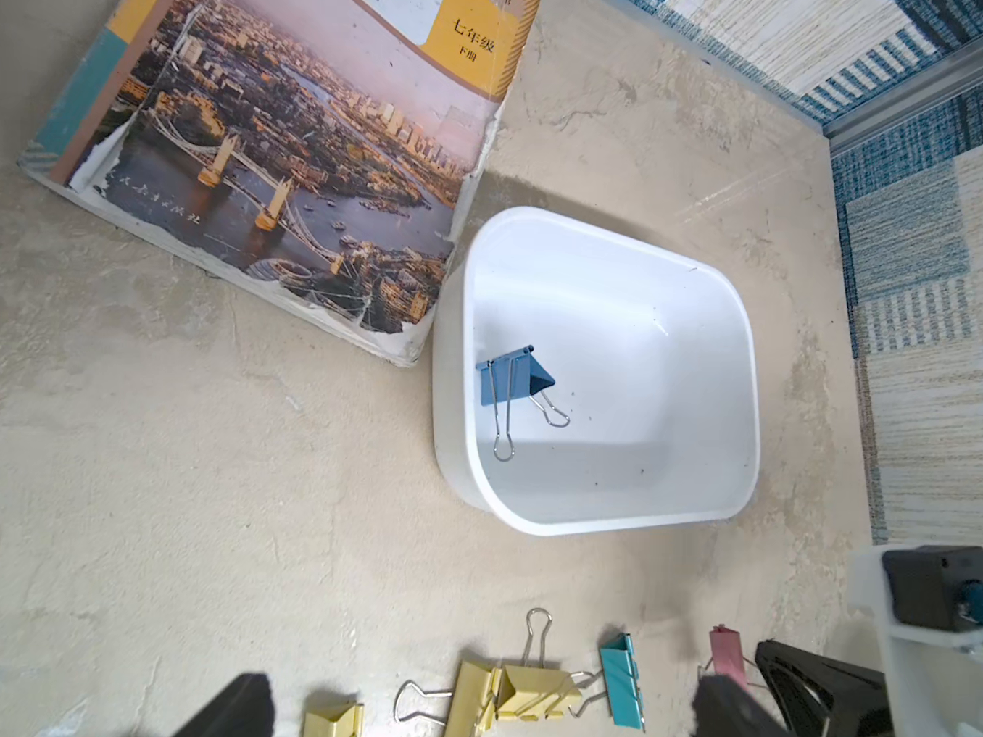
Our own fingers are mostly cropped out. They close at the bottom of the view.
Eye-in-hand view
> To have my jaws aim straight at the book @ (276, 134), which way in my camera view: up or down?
up
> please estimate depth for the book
roughly 24.0 cm
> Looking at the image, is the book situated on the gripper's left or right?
left
